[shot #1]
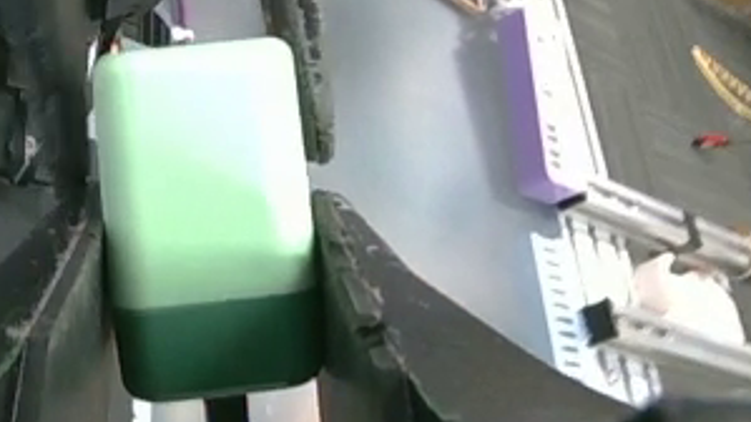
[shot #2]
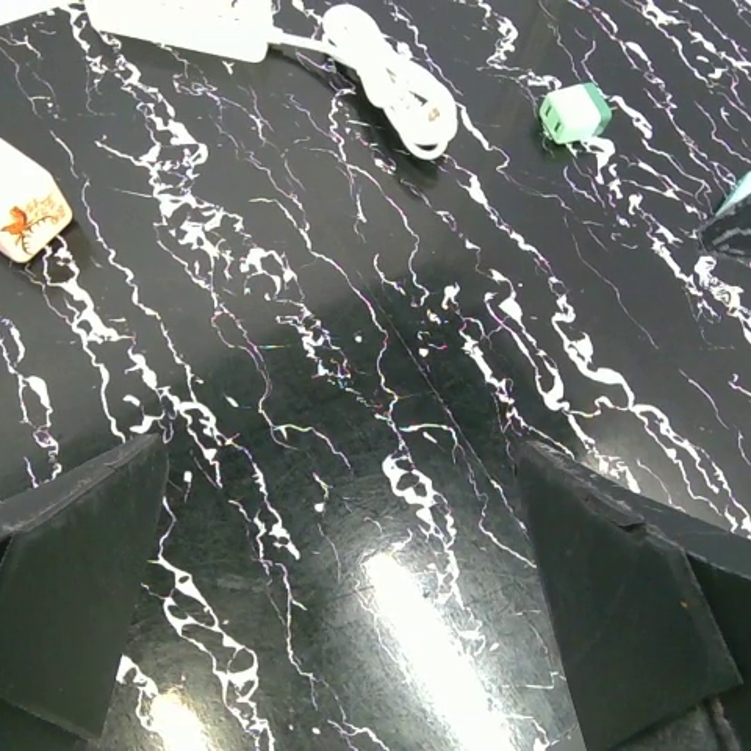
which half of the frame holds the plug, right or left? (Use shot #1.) left
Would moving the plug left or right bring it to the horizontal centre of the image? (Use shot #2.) left
